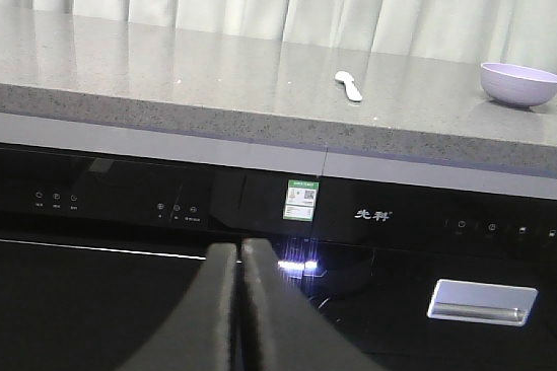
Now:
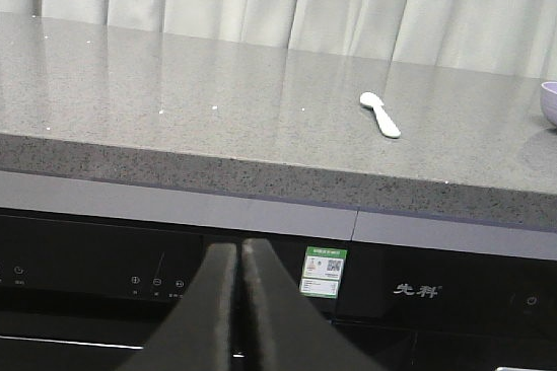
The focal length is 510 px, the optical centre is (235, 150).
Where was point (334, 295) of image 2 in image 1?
[309, 219]
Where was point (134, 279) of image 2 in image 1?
[159, 205]
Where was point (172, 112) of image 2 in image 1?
[187, 82]
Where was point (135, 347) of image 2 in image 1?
[160, 258]
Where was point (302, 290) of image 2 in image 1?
[286, 215]
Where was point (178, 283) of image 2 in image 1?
[192, 209]
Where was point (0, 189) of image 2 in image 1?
[63, 134]
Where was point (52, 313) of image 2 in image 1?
[97, 233]
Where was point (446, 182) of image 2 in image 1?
[389, 128]
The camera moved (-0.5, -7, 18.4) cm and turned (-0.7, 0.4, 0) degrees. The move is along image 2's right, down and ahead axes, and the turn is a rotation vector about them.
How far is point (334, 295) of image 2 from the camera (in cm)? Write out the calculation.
Match in image 1: (309, 219)
Lens distortion: small
Without the rotation = (309, 219) rotated by (0.7, -0.4, 0) degrees = (305, 213)
Disparity in y = 213 − 295 = -82 px
Pixels from centre = 213 − 150 = 63 px
Depth = (focal length × move down − pixels from centre × move ahead) / disparity = (510 × (-7) − 63 × 18.4) / (-82) = (-3570 − 1159.2) / (-82) = -4729.2 / (-82) = 57.7 cm
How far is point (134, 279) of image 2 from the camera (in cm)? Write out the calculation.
Match in image 1: (159, 205)
Lens distortion: small
Without the rotation = (159, 205) rotated by (0.7, -0.4, 0) degrees = (155, 199)
Disparity in y = 199 − 279 = -80 px
Pixels from centre = 199 − 150 = 49 px
Depth = (focal length × move down − pixels from centre × move ahead) / disparity = (510 × (-7) − 49 × 18.4) / (-80) = (-3570 − 901.6) / (-80) = -4471.6 / (-80) = 55.9 cm
